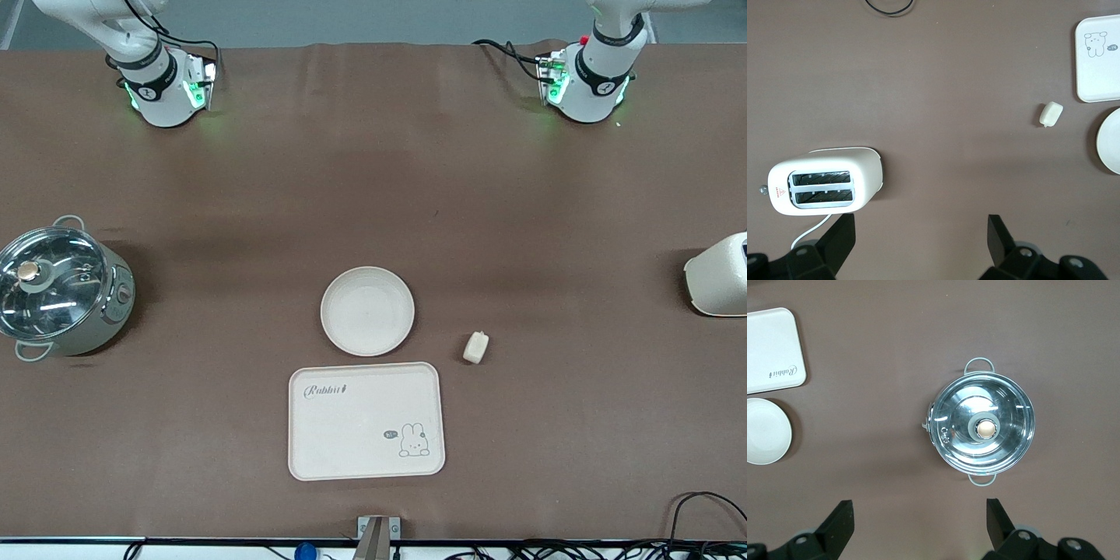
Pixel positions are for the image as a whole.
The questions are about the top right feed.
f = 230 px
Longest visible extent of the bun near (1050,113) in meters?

Roughly 0.067 m

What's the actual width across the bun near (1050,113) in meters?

Roughly 0.043 m

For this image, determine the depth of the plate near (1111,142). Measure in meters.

Roughly 0.630 m

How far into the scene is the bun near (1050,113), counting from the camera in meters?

Roughly 0.591 m

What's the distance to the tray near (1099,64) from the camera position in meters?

Roughly 0.612 m

